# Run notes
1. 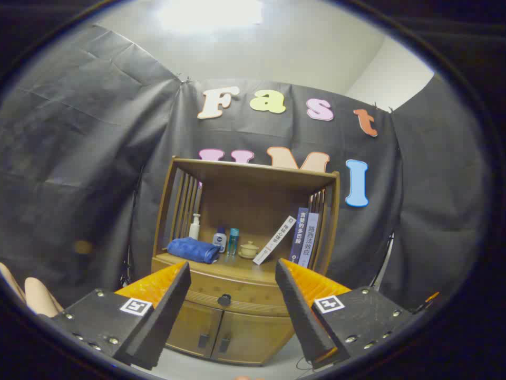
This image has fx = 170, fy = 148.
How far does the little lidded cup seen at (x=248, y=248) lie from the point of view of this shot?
67 cm
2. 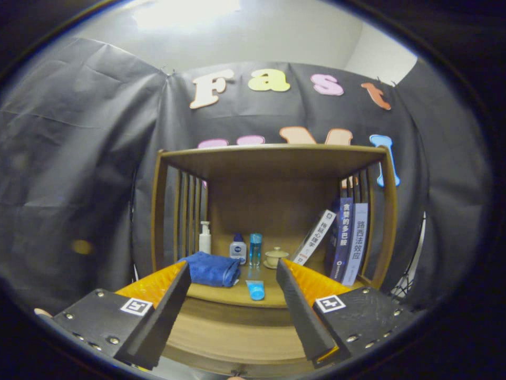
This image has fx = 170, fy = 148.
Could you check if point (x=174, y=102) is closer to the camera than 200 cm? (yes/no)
Yes
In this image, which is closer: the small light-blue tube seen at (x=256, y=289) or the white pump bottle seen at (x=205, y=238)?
The small light-blue tube
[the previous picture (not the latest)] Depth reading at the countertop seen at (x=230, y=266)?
55 cm
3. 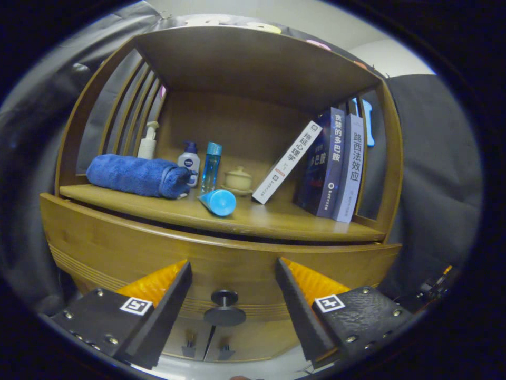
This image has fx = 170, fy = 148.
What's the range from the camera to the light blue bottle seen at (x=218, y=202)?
19 cm
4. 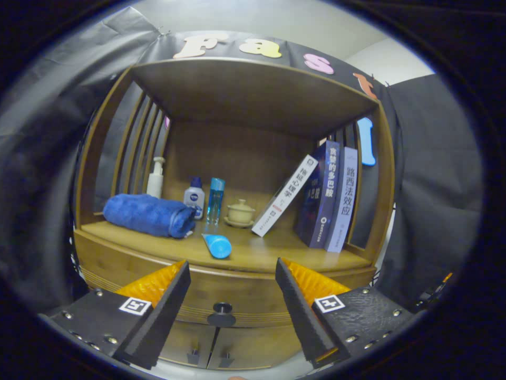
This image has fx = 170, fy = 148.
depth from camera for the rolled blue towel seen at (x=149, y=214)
25 cm
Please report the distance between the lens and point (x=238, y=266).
21 cm
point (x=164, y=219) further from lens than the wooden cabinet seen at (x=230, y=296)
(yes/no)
Yes
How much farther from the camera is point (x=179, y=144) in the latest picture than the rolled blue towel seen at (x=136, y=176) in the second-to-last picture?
33 cm
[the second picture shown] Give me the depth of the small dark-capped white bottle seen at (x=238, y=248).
57 cm
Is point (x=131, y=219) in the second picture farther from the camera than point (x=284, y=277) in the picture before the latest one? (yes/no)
Yes
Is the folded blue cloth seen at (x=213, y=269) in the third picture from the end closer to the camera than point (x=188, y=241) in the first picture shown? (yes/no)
Yes
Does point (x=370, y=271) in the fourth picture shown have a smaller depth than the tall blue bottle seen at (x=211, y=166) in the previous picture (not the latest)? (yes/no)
Yes
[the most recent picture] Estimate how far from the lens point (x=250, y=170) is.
56 cm
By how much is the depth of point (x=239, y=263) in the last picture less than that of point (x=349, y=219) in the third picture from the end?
16 cm
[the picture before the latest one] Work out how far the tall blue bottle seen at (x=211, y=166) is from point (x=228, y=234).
28 cm
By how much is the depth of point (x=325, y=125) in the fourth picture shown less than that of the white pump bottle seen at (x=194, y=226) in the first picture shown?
28 cm
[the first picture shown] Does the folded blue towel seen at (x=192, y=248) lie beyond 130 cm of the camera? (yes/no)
No
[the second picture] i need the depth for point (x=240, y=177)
63 cm
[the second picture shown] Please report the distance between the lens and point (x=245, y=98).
81 cm
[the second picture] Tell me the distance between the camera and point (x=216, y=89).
86 cm
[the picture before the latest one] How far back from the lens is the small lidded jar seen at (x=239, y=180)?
41 cm
